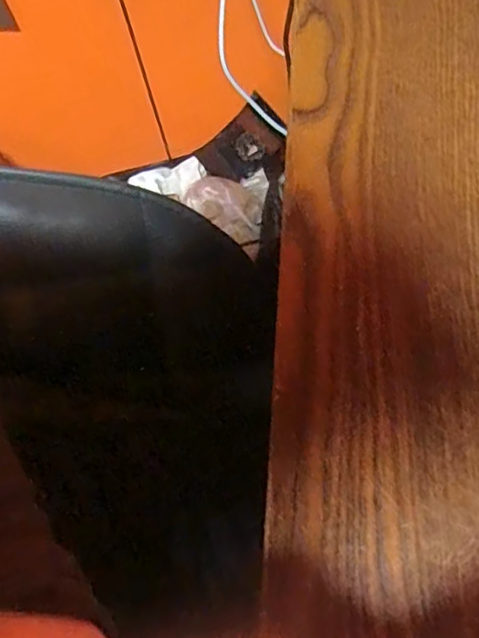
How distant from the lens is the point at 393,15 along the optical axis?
31.2 cm

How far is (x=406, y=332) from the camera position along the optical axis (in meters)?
0.257

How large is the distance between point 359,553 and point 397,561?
0.014 metres

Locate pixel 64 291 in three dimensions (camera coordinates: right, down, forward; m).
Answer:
(-0.139, -0.023, 0.494)

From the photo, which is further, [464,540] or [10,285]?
[10,285]

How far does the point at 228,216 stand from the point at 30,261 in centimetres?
36.9

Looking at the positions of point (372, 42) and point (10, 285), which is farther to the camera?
point (10, 285)

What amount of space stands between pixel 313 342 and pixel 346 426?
0.123 ft

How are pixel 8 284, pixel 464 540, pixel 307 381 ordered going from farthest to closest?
1. pixel 8 284
2. pixel 307 381
3. pixel 464 540

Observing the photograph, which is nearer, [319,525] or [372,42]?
[319,525]

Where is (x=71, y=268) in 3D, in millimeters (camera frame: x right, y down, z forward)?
(-133, -41, 492)

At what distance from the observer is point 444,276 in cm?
26.2

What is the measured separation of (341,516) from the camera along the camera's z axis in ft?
0.765

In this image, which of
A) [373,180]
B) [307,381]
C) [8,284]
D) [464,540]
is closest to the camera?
[464,540]

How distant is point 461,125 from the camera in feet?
0.938

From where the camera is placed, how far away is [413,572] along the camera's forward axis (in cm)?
22.4

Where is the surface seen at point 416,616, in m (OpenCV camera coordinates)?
(0.062, 0.103, 0.219)

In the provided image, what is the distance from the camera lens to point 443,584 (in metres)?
0.222

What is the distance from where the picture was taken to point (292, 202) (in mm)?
281

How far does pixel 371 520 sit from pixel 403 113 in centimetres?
18.9

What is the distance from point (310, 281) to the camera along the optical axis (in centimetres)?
26.8

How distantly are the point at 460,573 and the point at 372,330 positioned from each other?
9.6cm

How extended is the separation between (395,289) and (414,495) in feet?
0.277
